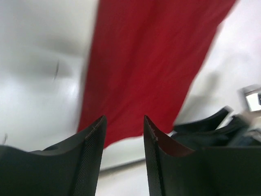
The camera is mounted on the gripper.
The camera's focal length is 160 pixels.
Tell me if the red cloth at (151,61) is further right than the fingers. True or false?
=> True
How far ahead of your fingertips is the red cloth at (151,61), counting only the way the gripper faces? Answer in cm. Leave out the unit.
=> 8.9
